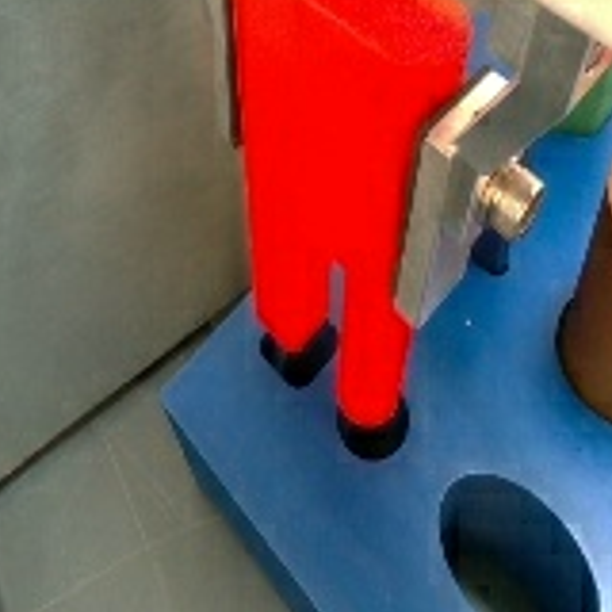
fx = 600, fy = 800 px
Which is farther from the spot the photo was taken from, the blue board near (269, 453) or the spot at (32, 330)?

the spot at (32, 330)

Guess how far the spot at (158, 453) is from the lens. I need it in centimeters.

25 centimeters

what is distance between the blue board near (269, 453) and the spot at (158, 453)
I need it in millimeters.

79 millimeters

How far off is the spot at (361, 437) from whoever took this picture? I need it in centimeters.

18 centimeters

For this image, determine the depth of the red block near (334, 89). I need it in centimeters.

12 centimeters

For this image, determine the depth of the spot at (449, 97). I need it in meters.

0.11 meters

